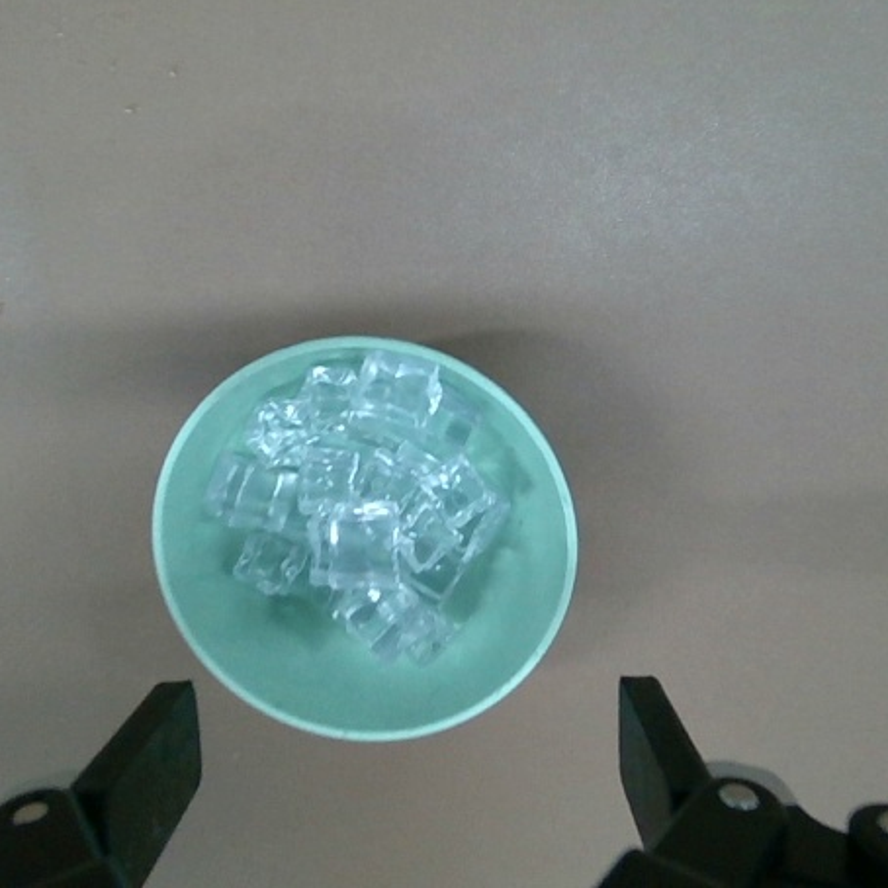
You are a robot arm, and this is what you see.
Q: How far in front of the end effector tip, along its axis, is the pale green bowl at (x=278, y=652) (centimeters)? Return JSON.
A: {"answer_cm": 10.1}
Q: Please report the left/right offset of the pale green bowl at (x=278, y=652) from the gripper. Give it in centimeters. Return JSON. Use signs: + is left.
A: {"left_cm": 5.2}
